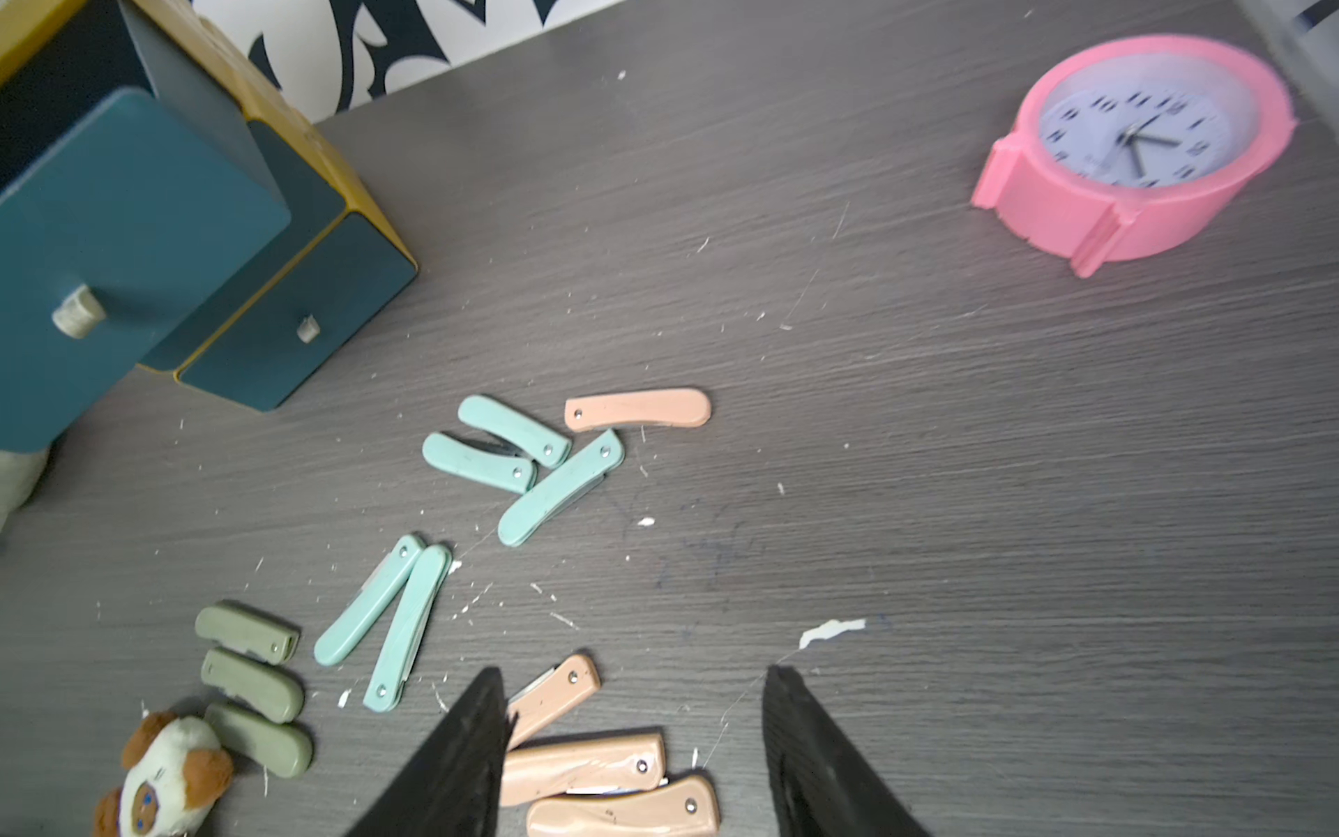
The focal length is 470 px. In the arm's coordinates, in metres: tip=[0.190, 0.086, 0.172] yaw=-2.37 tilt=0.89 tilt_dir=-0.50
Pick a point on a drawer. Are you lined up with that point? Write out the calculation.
Drawer: pixel (356, 271)
Going straight down, the gripper lands at: (758, 646)
Offset right in the picture ≈ -0.298 m
Offset up in the picture ≈ 0.257 m
Picture right, in the arm's axes = (cos(yaw), sin(yaw)) = (cos(-2.37), sin(-2.37)) = (-0.717, -0.697)
Picture up, in the arm's axes = (-sin(yaw), cos(yaw)) = (0.697, -0.717)
Move = offset right × picture right + offset up × picture up = -0.298 × (-0.717, -0.697) + 0.257 × (0.697, -0.717) = (0.393, 0.023) m
Target = tip + move = (0.190, 0.086) + (0.393, 0.023) = (0.583, 0.109) m
Distance to move = √(0.393² + 0.023²) = 0.394 m
Lined up (within 0.02 m)? 0.394 ≥ 0.02, so no
